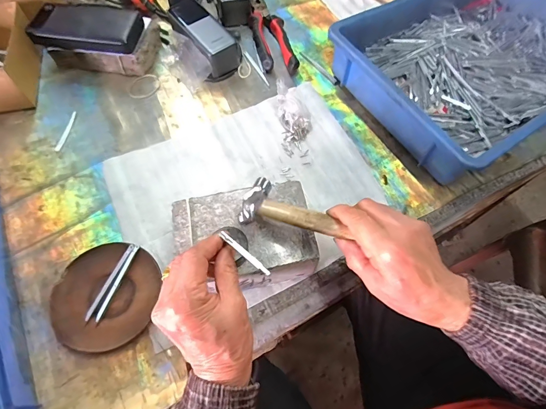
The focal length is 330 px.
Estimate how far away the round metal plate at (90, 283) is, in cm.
37.2
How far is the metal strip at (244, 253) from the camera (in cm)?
27.2
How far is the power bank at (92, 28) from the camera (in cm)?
50.5
